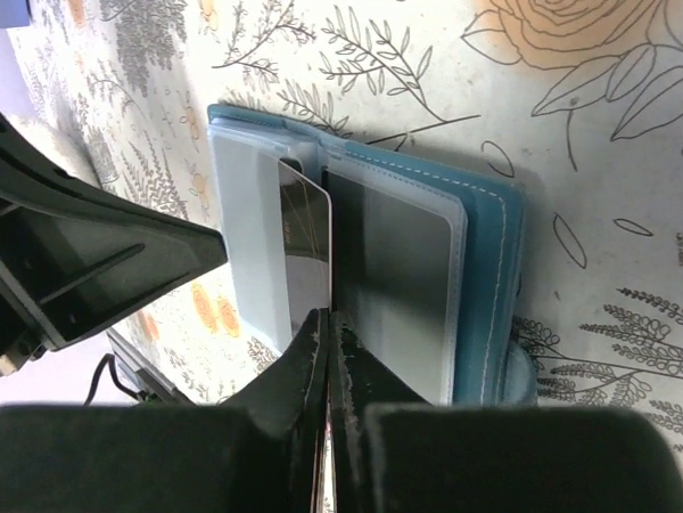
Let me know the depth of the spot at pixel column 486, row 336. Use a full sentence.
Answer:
The picture puts the spot at pixel column 486, row 336 at a depth of 12.3 cm.
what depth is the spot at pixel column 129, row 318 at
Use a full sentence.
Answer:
Looking through the camera, the spot at pixel column 129, row 318 is about 57.3 cm away.
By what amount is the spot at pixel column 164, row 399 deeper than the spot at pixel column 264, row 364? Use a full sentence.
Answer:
The additional distance from the camera to the spot at pixel column 164, row 399, beyond the spot at pixel column 264, row 364, is 24.3 cm.
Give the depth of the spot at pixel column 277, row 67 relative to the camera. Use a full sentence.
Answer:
Looking through the camera, the spot at pixel column 277, row 67 is about 17.5 cm away.
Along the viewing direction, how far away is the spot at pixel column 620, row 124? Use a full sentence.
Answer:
In camera coordinates, the spot at pixel column 620, row 124 has a depth of 9.3 cm.
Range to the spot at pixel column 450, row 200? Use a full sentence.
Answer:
The camera sees the spot at pixel column 450, row 200 at a depth of 11.6 cm.
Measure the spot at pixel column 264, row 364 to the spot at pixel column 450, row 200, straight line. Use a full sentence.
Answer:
The direct distance between the spot at pixel column 264, row 364 and the spot at pixel column 450, row 200 works out to 18.6 cm.
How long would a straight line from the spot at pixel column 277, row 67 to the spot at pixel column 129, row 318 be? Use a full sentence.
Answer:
The straight-line distance between the spot at pixel column 277, row 67 and the spot at pixel column 129, row 318 is 48.0 cm.
